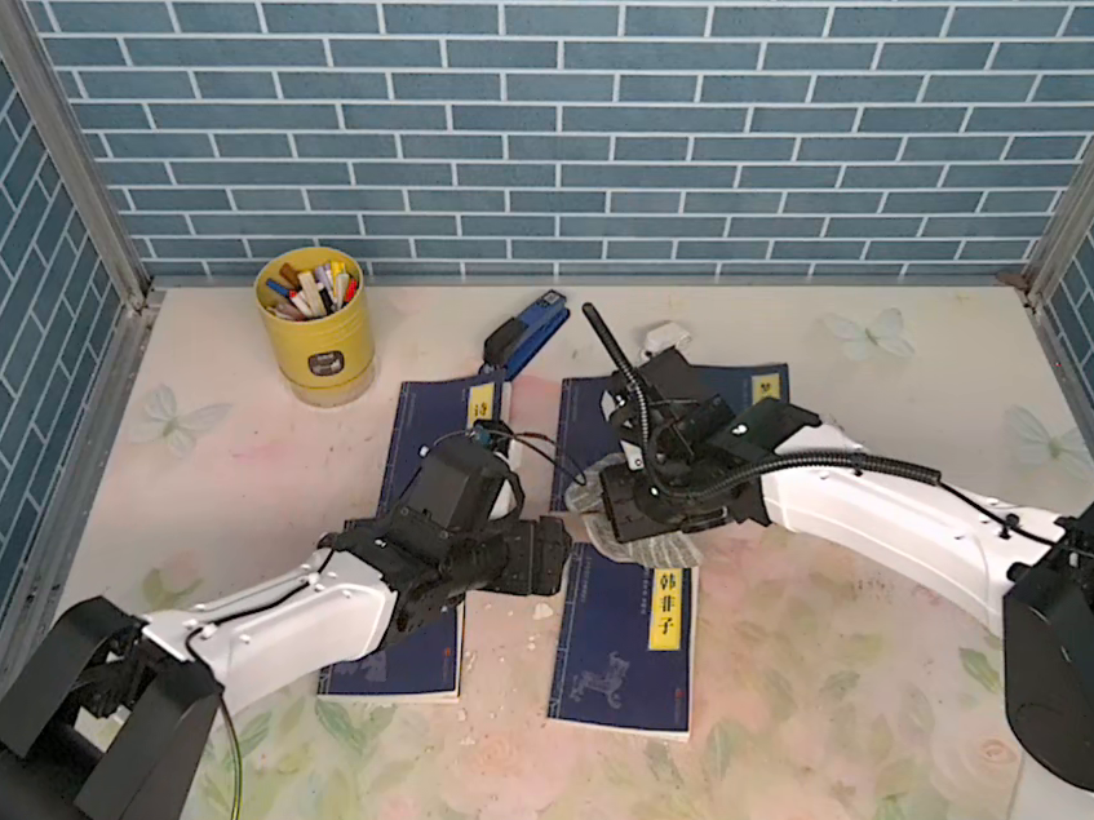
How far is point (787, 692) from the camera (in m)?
0.897
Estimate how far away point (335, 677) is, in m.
0.880
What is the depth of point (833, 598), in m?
0.960
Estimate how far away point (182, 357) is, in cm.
114.7
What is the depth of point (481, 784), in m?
0.844
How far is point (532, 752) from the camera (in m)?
0.860
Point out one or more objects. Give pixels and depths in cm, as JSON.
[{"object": "yellow pen cup", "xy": [319, 328], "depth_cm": 100.4}, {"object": "blue black stapler", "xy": [509, 348], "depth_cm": 110.8}]
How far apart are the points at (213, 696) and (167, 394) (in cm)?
73.4
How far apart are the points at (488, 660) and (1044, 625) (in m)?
0.555
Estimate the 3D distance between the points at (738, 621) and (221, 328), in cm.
71.6
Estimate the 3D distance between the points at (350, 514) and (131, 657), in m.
0.514
